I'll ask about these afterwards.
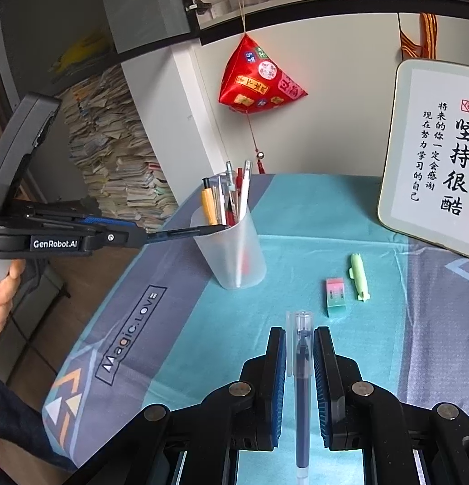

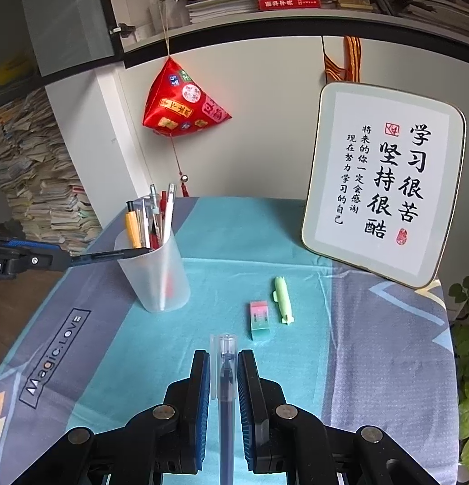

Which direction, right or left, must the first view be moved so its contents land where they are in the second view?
Left.

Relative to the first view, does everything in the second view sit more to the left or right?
Left.

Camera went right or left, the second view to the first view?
Left.

